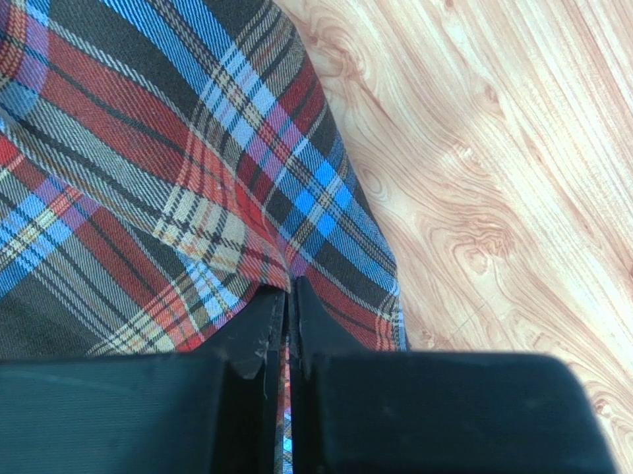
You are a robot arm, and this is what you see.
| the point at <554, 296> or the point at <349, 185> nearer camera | The point at <349, 185> |
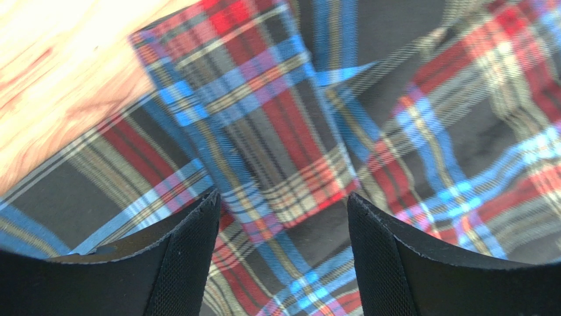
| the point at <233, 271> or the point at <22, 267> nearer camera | The point at <22, 267> |
